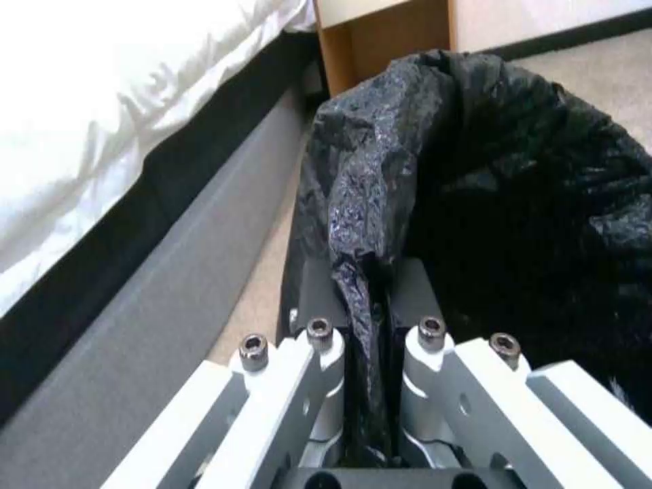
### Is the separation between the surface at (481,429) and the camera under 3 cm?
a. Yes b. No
b

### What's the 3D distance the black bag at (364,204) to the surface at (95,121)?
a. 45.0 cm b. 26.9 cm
a

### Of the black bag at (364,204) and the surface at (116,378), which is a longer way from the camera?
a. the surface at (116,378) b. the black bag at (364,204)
a

